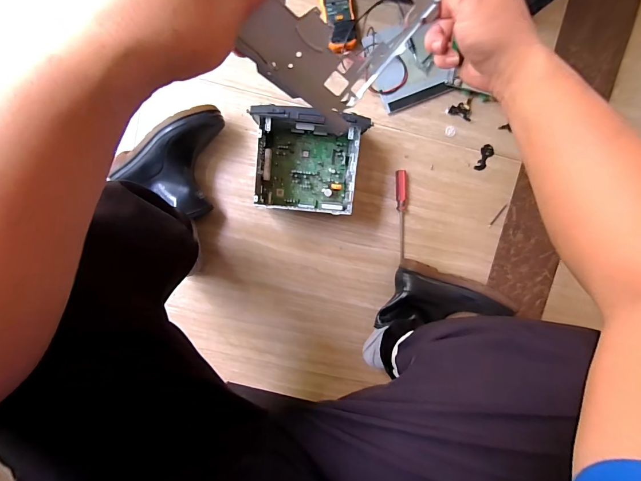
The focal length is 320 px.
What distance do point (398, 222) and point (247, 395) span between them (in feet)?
1.69

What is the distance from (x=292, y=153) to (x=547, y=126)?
465 mm

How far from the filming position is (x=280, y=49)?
0.27 metres

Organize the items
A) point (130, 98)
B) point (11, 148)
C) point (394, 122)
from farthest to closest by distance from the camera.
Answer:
point (394, 122)
point (130, 98)
point (11, 148)

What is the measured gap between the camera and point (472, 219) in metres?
0.73

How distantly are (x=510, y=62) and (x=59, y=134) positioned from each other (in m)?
0.34

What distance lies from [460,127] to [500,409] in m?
0.58

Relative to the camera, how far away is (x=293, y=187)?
2.180 feet

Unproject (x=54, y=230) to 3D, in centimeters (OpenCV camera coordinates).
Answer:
(-15.1, -0.5, 18.0)

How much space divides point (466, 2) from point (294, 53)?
157mm

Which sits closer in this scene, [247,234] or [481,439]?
[481,439]

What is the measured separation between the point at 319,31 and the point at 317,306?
545mm

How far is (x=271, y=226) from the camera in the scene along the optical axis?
0.69 meters

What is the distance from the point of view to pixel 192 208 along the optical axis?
637 mm

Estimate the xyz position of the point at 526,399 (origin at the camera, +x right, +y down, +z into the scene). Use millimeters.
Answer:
(171, 133, 270)

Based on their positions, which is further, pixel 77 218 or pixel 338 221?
pixel 338 221

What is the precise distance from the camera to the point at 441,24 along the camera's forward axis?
34.2cm

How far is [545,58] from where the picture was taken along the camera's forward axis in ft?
0.90

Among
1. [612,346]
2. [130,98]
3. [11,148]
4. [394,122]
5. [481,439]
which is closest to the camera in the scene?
[11,148]

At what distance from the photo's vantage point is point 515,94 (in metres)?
0.30

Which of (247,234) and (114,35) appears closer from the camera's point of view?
(114,35)

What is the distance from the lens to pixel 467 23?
0.29 meters

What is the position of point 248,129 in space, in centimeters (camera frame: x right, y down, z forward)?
(-15.1, -23.1, 67.6)
